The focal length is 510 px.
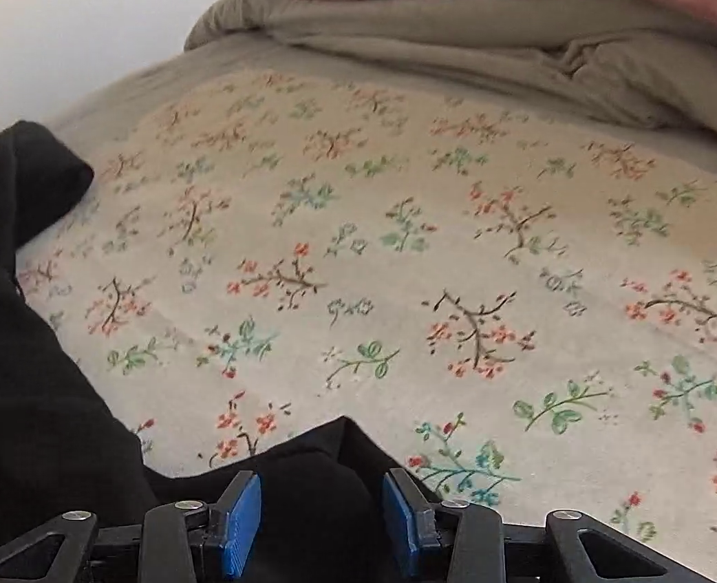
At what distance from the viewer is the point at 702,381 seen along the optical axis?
0.590ft

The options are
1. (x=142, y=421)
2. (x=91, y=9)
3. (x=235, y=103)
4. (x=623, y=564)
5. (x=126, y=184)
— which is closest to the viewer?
(x=623, y=564)

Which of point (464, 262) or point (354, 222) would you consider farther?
point (354, 222)

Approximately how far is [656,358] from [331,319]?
0.489 feet

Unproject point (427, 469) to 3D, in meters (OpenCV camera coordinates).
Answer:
(0.026, 0.063, 0.178)

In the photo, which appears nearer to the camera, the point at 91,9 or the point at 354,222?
the point at 354,222

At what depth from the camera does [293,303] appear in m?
0.255

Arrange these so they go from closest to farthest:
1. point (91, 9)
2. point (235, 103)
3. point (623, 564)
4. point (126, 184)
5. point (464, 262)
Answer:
1. point (623, 564)
2. point (464, 262)
3. point (126, 184)
4. point (235, 103)
5. point (91, 9)

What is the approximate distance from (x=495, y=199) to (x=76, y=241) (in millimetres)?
301

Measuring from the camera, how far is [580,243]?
25.4cm

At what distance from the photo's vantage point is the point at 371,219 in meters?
0.295

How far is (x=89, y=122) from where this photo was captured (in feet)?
1.816

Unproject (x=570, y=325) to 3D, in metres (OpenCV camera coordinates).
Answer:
(0.093, 0.013, 0.215)

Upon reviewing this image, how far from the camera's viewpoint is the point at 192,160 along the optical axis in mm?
409

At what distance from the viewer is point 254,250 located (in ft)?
0.962

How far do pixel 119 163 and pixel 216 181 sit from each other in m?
0.147

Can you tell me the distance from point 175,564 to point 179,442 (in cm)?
14.4

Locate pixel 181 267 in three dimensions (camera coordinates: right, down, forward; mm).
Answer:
(-105, -16, 296)

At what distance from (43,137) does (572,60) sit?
54.1 centimetres

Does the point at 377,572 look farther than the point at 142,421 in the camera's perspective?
No

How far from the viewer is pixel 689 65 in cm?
31.1

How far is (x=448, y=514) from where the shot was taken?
94 mm

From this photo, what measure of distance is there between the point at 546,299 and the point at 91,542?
0.208 metres
